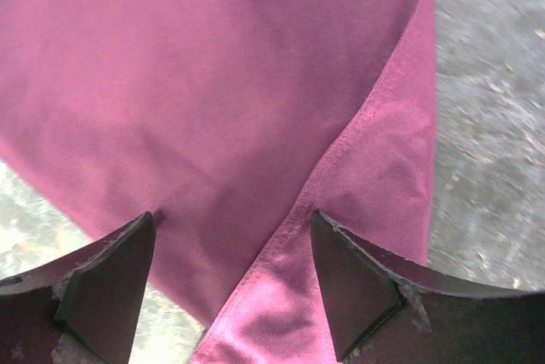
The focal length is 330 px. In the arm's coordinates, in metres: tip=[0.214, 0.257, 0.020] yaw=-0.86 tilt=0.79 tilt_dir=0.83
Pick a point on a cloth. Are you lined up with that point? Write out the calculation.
Cloth: at (169, 108)
Where the gripper would land if lowered straight down: (234, 216)
Error right in the picture ≈ -0.031 m
Error up in the picture ≈ 0.051 m
Picture right, in the arm's axes = (cos(yaw), sin(yaw)) = (cos(-0.86), sin(-0.86)) = (0.652, -0.758)
Picture up, in the arm's axes = (-sin(yaw), cos(yaw)) = (0.758, 0.652)
Move = error right × picture right + error up × picture up = -0.031 × (0.652, -0.758) + 0.051 × (0.758, 0.652) = (0.018, 0.057) m
New position = tip + move = (0.214, 0.257) + (0.018, 0.057) = (0.232, 0.314) m
Length of the move = √(0.018² + 0.057²) = 0.060 m
Lined up (within 0.02 m)? 0.060 ≥ 0.02, so no
